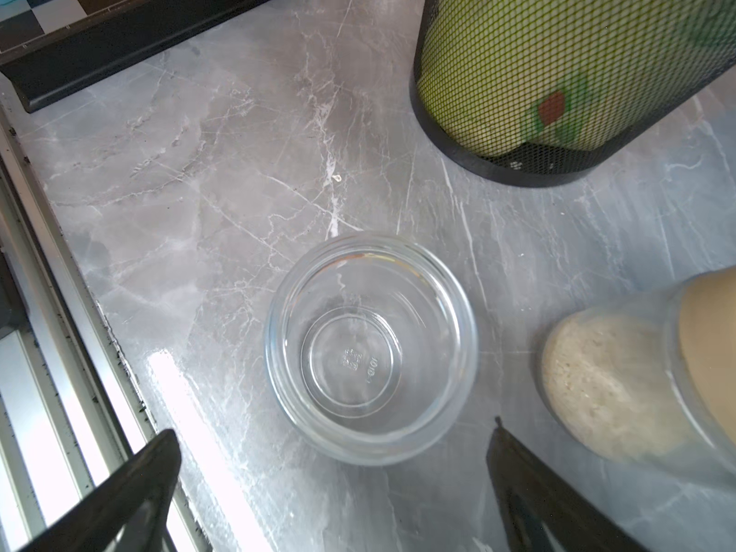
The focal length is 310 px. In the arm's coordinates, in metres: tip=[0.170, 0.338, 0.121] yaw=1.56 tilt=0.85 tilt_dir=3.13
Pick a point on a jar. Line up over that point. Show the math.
Jar: pixel (657, 363)
Where the gripper would land: (333, 424)
Error right in the image ~ 0.134 m
Error up in the image ~ 0.027 m
Image right, in the arm's axes = (cos(yaw), sin(yaw)) = (cos(1.56), sin(1.56)) = (0.011, 1.000)
Image up, in the arm's axes = (-sin(yaw), cos(yaw)) = (-1.000, 0.011)
Move = error right * image right + error up * image up = 0.134 * (0.011, 1.000) + 0.027 * (-1.000, 0.011) = (-0.026, 0.134) m
Goal = tip + move = (0.170, 0.338) + (-0.026, 0.134) = (0.144, 0.472) m
Distance to move = sqrt((-0.026)**2 + 0.134**2) = 0.136 m
Lined up already (within 0.02 m)? 0.136 >= 0.02, so no
